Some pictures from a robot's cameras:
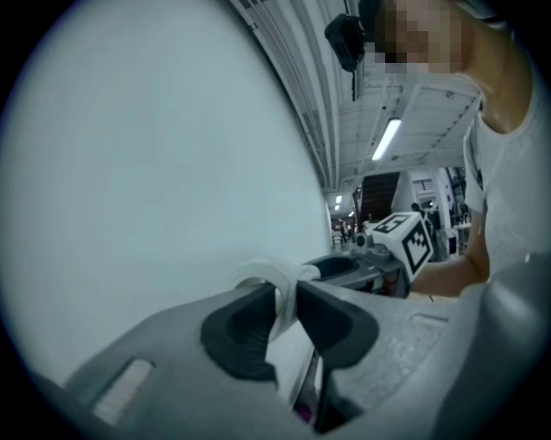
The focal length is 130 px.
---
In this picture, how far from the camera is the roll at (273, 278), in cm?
~10.1 cm

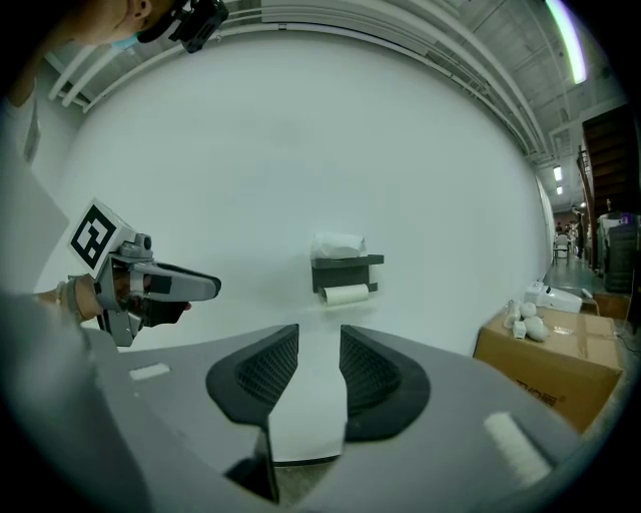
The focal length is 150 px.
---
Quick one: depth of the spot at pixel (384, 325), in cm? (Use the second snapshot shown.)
~39.1 cm

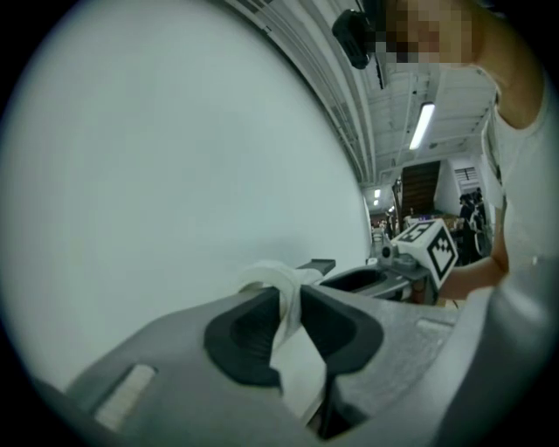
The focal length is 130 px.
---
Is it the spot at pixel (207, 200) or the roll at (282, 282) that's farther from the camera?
the spot at pixel (207, 200)

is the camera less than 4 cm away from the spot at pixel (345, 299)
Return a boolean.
false

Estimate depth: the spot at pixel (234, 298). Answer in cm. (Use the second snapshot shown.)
~34.1 cm

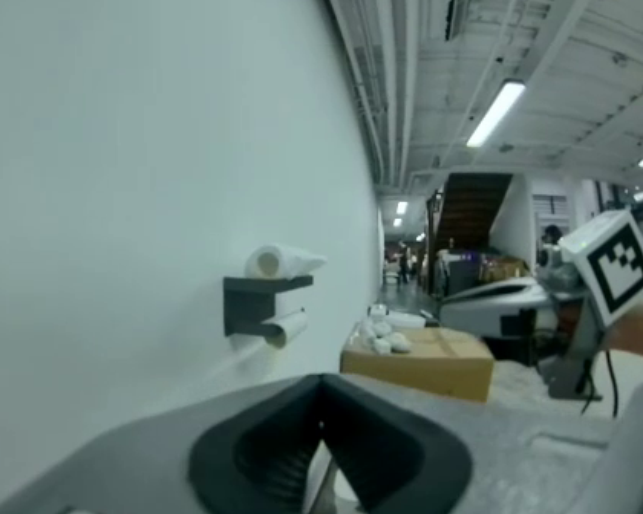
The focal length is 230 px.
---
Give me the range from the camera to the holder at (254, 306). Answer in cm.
~36.9 cm

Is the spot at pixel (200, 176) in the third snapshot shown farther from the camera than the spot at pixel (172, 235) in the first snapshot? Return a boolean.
true

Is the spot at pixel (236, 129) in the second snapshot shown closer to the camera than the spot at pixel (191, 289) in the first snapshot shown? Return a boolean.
false

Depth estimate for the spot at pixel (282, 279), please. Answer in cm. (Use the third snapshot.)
~10.3 cm

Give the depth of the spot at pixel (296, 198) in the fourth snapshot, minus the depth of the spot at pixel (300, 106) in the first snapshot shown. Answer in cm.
-70.5 cm

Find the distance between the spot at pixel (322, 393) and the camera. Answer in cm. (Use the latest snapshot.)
~10.0 cm

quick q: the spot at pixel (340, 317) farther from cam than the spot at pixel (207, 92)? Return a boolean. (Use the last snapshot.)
true

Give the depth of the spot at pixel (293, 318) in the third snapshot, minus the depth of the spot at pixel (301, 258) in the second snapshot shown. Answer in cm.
-27.1 cm

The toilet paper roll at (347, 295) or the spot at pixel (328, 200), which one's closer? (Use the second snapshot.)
the toilet paper roll at (347, 295)

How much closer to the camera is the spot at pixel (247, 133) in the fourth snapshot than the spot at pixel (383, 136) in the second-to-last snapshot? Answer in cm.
150.5 cm

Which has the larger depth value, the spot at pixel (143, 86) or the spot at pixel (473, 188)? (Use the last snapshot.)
the spot at pixel (473, 188)

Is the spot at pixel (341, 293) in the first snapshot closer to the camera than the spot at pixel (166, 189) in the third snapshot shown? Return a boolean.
true

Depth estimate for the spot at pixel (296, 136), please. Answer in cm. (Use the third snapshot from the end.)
~38.0 cm

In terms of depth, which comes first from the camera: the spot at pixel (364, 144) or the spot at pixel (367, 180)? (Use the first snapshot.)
the spot at pixel (364, 144)

